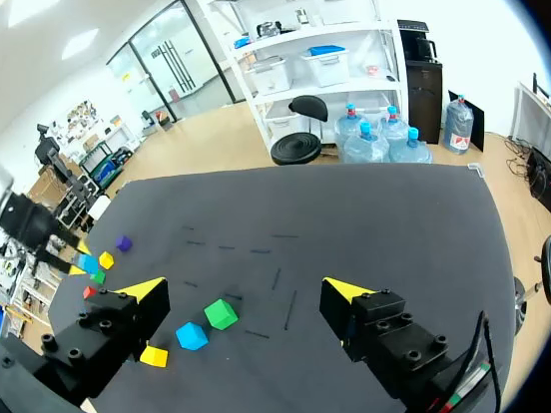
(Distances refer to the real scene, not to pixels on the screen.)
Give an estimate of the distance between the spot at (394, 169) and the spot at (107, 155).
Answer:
187.1 in.
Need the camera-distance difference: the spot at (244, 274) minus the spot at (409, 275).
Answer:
3.3 in.
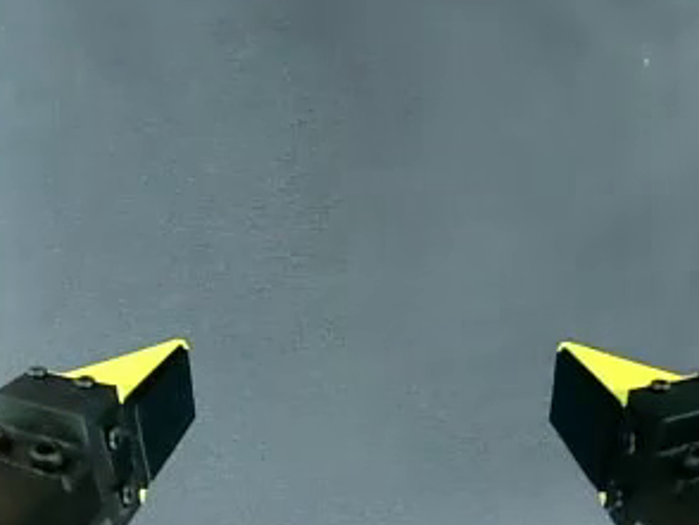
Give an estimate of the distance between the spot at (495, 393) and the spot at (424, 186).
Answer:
4.0 in.
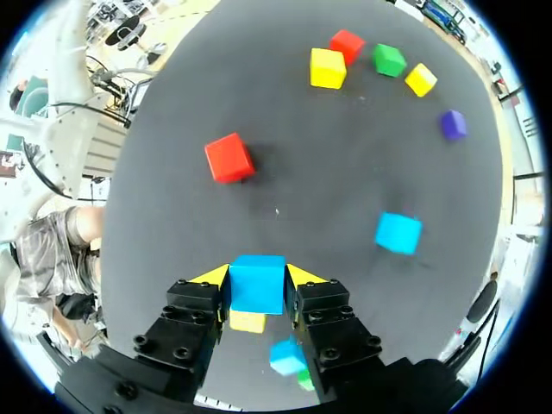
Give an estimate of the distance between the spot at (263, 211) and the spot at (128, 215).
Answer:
6.7 in.
